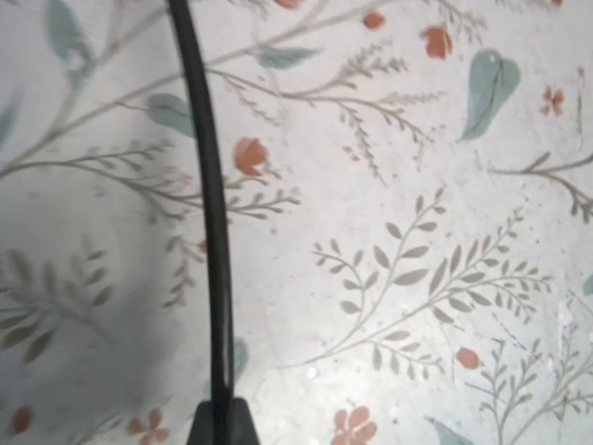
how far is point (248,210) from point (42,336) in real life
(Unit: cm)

7.4 centimeters

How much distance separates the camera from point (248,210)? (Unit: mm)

125 millimeters

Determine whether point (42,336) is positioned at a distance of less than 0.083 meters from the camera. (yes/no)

No

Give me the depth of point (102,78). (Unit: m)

0.108 meters

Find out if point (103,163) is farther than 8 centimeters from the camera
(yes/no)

Yes

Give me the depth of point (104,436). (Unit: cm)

11.2 centimeters

